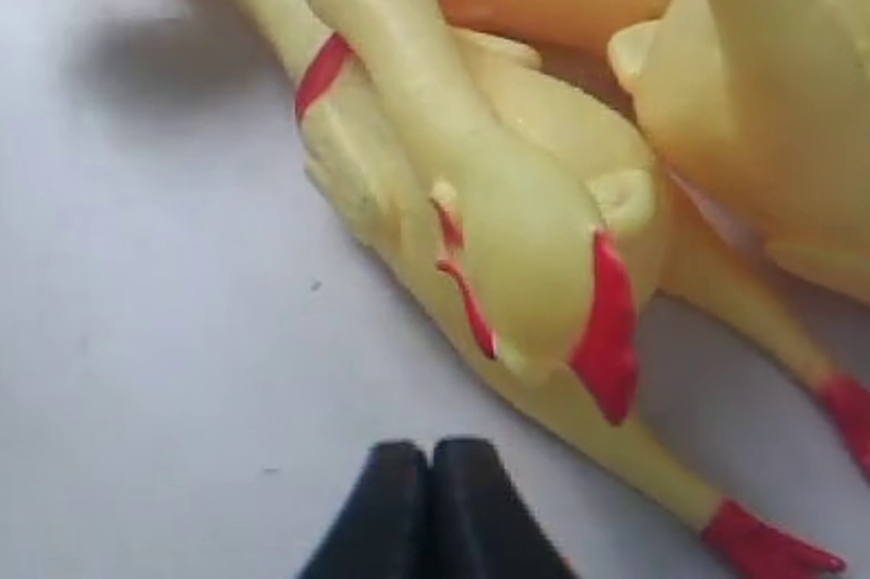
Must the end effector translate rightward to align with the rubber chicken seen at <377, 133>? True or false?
False.
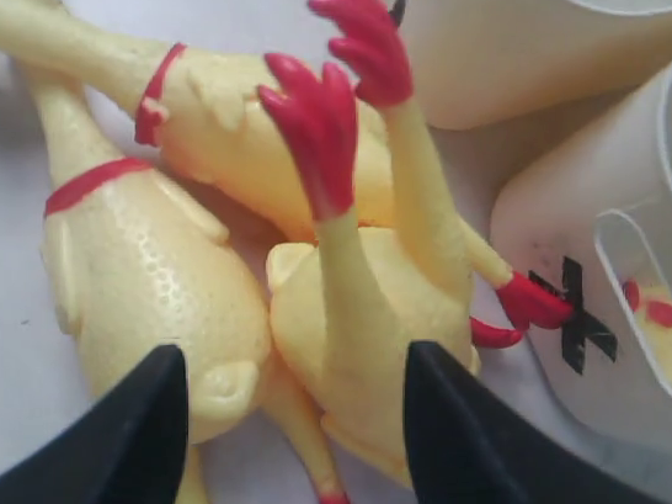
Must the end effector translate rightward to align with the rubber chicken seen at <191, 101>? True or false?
False.
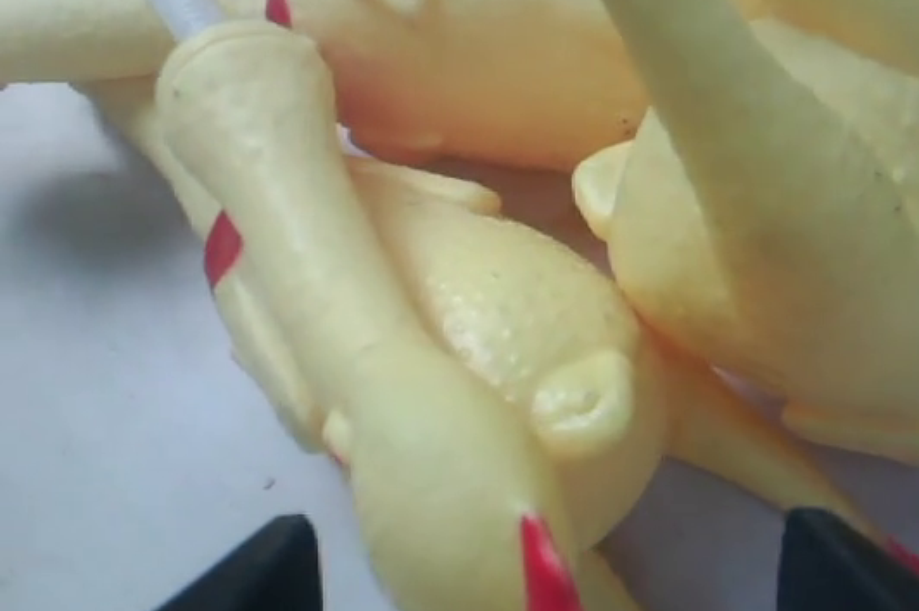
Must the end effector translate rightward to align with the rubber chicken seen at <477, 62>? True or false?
False.
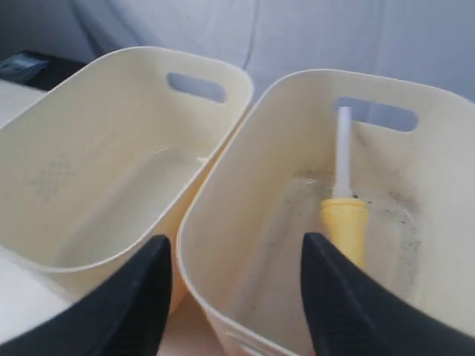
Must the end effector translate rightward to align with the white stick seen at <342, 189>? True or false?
True.
